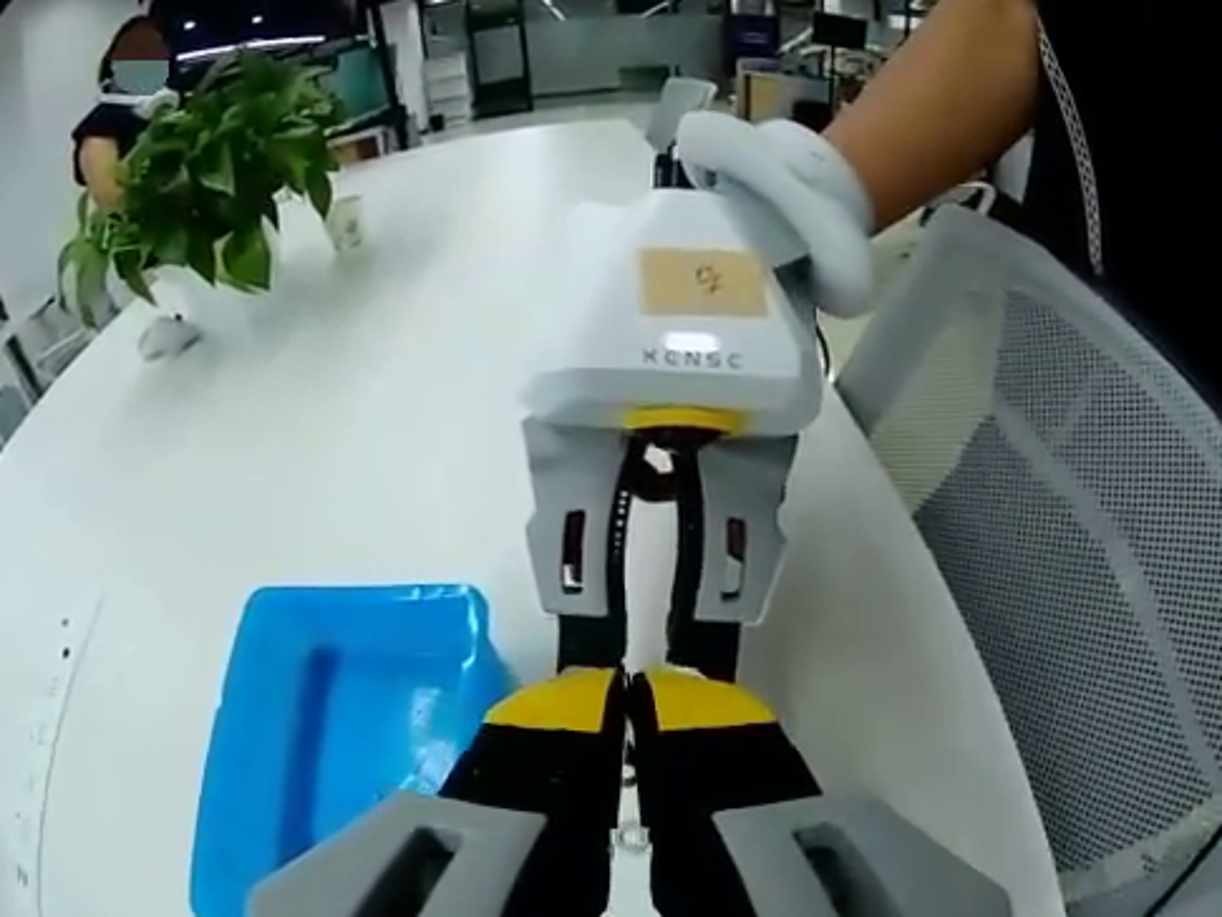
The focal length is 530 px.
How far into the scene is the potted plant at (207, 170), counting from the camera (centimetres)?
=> 34.1
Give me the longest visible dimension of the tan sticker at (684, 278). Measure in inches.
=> 0.9
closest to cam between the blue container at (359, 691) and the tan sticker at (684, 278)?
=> tan sticker
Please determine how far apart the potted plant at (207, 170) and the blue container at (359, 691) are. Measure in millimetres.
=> 475
